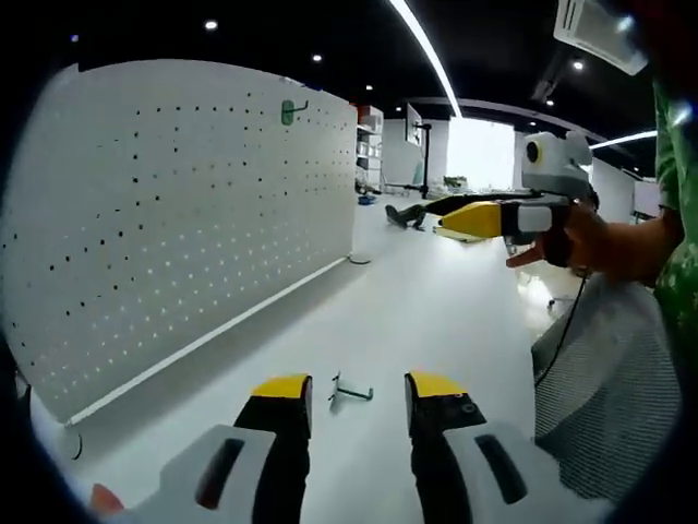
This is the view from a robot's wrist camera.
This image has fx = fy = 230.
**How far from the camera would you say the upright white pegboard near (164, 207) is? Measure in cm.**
Close to 18.5cm.

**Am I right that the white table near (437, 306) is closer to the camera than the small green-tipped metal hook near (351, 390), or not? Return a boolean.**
False

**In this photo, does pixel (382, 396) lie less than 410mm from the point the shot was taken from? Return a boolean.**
True

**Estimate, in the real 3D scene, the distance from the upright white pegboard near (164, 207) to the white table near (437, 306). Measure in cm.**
It comes to 43.2cm.

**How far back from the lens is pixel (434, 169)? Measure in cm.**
The depth is 487.3cm.

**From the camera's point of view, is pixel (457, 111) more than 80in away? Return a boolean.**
True

